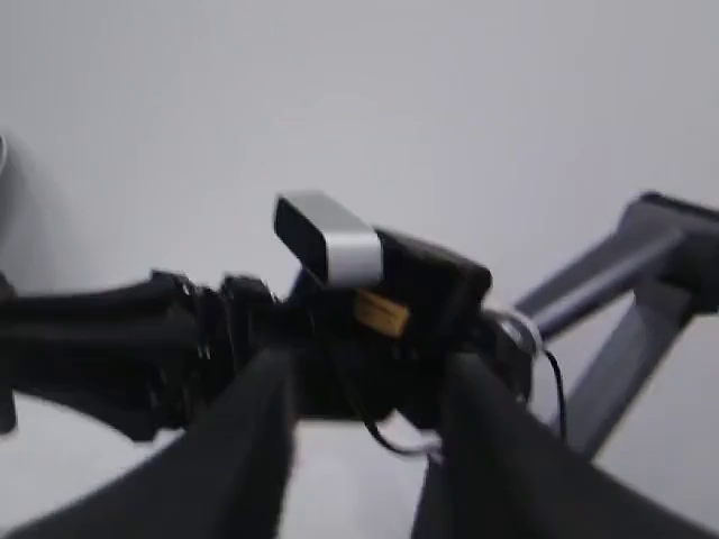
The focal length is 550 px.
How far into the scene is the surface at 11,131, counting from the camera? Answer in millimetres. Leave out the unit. 888
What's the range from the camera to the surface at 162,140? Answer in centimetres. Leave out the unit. 84.3
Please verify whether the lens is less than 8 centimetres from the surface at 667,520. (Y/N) Y
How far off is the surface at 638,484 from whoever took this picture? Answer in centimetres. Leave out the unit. 77.4
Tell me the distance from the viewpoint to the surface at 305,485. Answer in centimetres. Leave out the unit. 61.4
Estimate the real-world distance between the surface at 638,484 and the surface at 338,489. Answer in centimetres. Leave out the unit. 43.8
